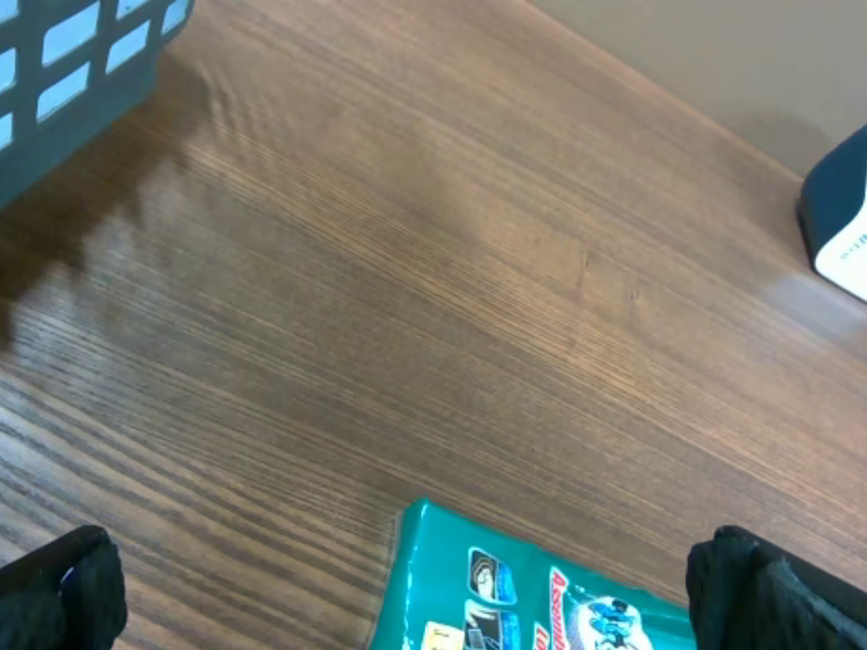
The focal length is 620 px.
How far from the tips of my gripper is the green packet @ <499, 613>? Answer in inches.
4.6 in.
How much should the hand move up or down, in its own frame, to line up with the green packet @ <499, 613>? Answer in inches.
Down 3.6 in.
